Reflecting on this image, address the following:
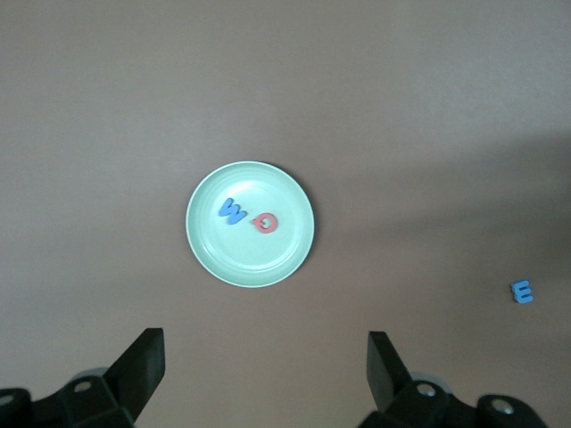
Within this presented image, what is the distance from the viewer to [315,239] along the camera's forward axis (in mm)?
563

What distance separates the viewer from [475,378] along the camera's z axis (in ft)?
1.94

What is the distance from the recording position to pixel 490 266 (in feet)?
1.82

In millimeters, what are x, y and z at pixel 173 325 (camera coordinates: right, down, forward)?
(-201, 188, 604)

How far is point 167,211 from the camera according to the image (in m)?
0.57

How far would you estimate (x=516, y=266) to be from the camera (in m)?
0.55

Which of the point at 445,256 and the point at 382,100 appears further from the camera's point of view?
the point at 445,256

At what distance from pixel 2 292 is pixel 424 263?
0.73 m

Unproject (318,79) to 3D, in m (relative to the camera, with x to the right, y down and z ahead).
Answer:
(0.045, -0.208, 0.519)

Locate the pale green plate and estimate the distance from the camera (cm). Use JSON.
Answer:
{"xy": [250, 223], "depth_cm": 55.6}

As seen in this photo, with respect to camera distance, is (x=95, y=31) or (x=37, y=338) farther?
(x=37, y=338)

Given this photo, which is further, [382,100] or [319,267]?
[319,267]

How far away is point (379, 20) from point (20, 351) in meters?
0.83

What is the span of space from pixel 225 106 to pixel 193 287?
30.4 cm

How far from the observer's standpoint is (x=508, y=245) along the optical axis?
0.55 metres

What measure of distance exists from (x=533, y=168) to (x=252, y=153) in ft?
1.43

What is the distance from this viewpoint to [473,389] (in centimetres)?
59.5

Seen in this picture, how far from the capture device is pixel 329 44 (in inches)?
20.07
